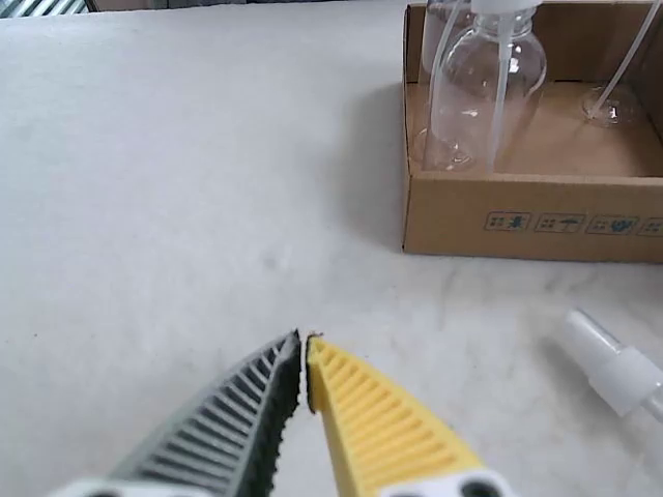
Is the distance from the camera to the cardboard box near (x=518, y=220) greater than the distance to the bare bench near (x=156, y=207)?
nope

